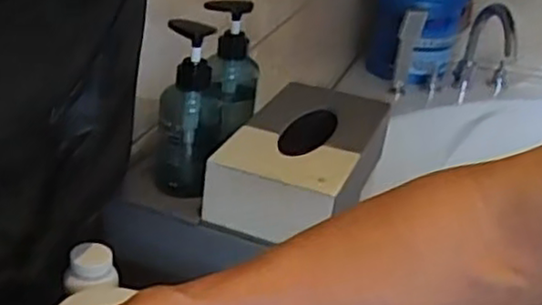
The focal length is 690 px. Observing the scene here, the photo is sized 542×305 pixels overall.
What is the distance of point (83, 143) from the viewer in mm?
567

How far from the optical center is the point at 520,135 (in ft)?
6.073

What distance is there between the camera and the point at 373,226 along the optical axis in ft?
1.115

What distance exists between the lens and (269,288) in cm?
32.9

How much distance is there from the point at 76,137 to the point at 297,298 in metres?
0.299

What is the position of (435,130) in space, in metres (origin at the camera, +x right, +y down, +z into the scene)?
(0.406, -0.053, 1.798)

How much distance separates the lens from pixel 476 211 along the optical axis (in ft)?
1.092

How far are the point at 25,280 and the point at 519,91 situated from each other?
5.636 ft

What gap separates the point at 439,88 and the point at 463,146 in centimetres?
20.5

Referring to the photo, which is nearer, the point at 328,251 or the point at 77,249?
the point at 328,251

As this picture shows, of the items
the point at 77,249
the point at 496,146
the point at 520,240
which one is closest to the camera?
the point at 520,240

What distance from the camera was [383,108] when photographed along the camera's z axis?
764mm

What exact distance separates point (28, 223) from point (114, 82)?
140 mm

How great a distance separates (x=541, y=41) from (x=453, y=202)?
171.8cm

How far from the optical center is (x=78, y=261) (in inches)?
24.19

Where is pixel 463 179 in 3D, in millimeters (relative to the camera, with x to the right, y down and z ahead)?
(92, 14, 351)

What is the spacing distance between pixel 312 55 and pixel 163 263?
1.507 meters

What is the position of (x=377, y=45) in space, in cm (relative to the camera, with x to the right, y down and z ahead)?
(30.4, -30.9, 207.9)

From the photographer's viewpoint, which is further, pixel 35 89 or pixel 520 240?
pixel 35 89

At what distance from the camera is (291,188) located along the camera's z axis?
60.7 centimetres

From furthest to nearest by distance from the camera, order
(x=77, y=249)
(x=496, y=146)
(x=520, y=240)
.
(x=496, y=146), (x=77, y=249), (x=520, y=240)

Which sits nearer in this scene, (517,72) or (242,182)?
(242,182)

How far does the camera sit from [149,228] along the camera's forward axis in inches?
26.69
